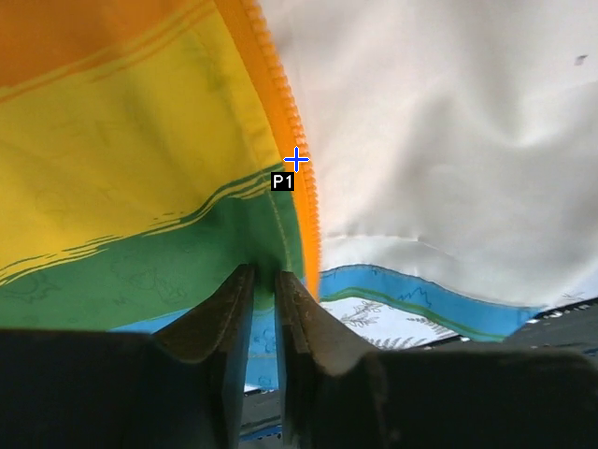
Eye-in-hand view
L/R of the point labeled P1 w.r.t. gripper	right
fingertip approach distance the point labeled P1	2.7 cm
